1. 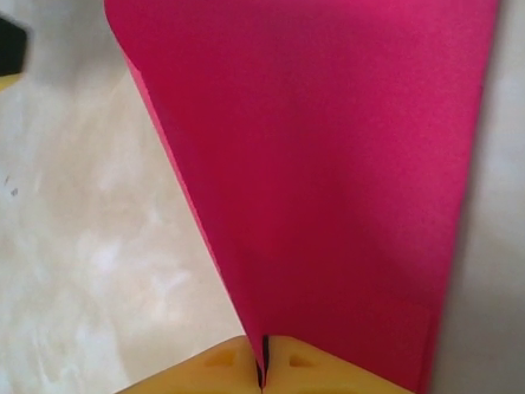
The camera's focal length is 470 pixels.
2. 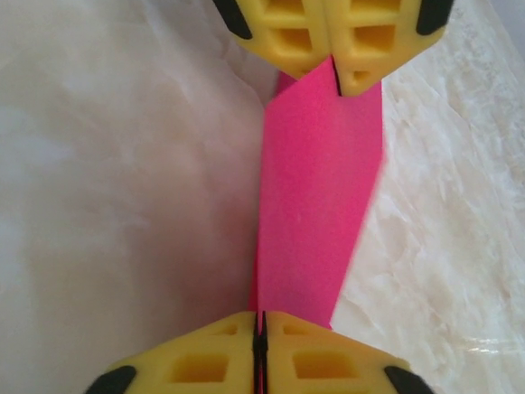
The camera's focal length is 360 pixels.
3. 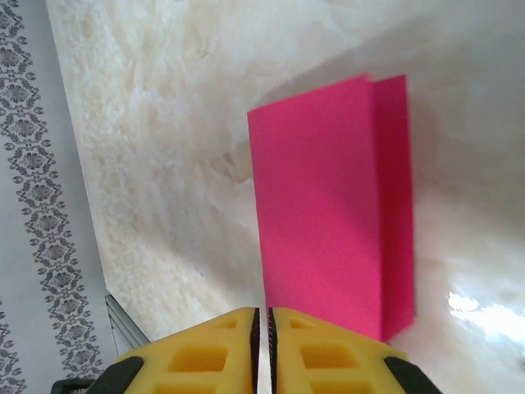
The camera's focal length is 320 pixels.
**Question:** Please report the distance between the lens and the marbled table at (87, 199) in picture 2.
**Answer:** 10.4 centimetres

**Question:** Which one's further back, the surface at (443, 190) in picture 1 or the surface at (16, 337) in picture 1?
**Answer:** The surface at (16, 337) in picture 1

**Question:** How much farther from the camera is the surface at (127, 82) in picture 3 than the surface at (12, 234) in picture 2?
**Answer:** 23.6 centimetres

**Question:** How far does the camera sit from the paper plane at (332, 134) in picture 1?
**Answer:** 10.3 centimetres

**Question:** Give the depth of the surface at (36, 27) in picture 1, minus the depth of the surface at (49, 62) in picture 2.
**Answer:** 9.4 centimetres

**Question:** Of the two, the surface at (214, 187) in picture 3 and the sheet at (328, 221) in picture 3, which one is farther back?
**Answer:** The surface at (214, 187) in picture 3

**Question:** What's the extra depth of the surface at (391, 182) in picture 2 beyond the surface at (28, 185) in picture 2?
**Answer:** 10.1 centimetres

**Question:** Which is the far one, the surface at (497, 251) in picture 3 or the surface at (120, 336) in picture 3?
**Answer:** The surface at (120, 336) in picture 3

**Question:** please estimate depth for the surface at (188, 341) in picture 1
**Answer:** 12.0 centimetres

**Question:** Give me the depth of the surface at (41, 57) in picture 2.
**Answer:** 10.8 centimetres

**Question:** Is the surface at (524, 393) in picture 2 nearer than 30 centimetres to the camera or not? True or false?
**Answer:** True

